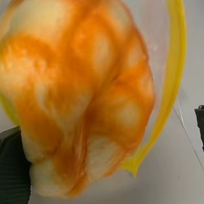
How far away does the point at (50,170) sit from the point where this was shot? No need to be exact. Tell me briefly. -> Depth: 74 mm.
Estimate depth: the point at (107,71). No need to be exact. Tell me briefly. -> Estimated at 67 mm.
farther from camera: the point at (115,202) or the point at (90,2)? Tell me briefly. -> The point at (115,202) lies farther out.
